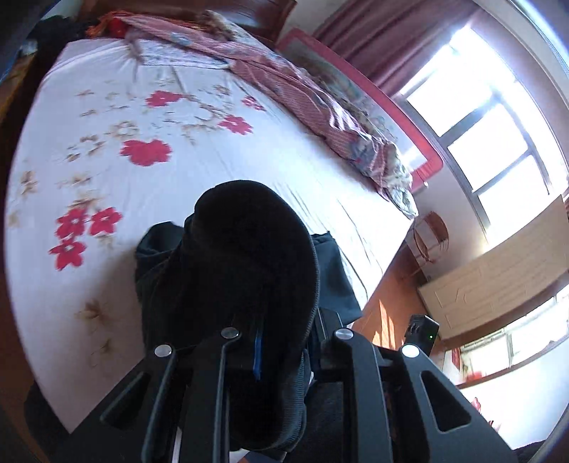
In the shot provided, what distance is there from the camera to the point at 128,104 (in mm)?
344

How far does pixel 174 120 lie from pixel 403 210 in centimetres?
112.8

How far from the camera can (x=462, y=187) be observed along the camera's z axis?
5.038 ft

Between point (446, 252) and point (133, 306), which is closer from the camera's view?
point (133, 306)

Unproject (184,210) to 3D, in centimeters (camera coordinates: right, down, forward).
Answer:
(-16.1, -4.7, 32.7)

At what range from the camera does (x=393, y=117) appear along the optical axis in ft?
3.921

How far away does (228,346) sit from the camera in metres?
0.068

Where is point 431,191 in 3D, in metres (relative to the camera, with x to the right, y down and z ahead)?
(1.432, -0.471, 1.745)

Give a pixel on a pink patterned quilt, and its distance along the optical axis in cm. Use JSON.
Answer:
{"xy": [313, 103], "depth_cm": 82.3}

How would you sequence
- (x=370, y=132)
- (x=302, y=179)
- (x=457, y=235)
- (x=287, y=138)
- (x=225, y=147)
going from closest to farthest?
(x=225, y=147)
(x=302, y=179)
(x=287, y=138)
(x=370, y=132)
(x=457, y=235)

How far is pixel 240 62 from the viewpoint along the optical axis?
765 mm

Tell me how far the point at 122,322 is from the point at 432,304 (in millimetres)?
2602

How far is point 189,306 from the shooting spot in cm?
13.1

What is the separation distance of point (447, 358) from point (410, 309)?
0.982 m

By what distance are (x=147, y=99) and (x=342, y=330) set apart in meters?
0.621

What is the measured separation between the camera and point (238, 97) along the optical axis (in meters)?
0.659

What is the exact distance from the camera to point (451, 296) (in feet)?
5.768

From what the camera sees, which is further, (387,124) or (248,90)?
(387,124)
